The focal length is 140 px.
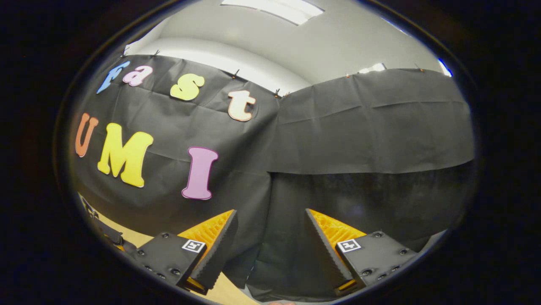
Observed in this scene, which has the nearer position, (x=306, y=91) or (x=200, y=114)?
(x=200, y=114)

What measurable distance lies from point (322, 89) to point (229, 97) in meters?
0.626

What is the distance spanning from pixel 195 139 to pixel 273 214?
27.78 inches

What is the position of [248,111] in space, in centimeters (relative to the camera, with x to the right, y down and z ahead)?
(-16.1, -34.8, 88.6)

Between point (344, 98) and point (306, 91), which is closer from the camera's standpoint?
point (344, 98)

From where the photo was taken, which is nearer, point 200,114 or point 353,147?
point 353,147

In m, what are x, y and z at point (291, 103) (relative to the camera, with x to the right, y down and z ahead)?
(0.150, -0.445, 0.944)

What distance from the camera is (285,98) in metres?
1.018

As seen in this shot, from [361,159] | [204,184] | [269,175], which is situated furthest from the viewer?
[269,175]

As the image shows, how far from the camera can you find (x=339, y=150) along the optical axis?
568 millimetres

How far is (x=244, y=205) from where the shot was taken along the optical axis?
2.568ft

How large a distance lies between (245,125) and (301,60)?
5.289 ft

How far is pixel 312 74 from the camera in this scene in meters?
1.744

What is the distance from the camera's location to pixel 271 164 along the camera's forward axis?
2.956 ft

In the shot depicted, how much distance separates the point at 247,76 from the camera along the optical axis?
0.944 metres

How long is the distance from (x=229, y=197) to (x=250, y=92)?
0.854m

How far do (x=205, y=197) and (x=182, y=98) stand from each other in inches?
26.02

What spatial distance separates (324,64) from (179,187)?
2.294 metres

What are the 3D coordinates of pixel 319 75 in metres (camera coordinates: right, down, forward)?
(0.772, -1.456, 1.718)

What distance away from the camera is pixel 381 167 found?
1.285 ft

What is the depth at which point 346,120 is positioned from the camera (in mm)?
574

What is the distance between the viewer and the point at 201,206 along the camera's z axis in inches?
24.76

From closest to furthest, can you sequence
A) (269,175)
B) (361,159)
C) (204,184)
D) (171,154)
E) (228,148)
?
(361,159)
(171,154)
(204,184)
(228,148)
(269,175)
